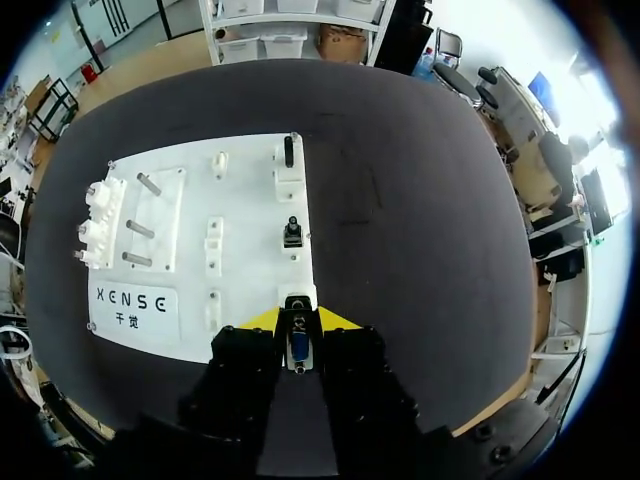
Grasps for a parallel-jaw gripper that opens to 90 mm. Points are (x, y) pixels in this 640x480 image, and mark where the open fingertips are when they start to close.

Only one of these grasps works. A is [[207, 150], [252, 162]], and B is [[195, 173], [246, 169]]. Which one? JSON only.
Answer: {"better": "B", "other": "slips"}

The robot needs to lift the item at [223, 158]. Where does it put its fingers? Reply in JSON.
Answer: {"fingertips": [[207, 164], [236, 163]]}

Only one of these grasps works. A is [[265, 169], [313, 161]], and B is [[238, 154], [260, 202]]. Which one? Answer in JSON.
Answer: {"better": "A", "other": "misses"}

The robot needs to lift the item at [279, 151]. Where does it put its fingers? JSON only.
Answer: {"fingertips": [[267, 162], [310, 162]]}

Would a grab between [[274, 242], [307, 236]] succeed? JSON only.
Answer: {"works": true}

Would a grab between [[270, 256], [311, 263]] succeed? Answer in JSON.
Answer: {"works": false, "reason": "slips"}

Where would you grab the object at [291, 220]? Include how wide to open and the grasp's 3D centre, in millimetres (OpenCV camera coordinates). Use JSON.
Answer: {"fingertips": [[272, 238], [313, 239]], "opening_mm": 38, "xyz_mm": [-14, 5, 196]}

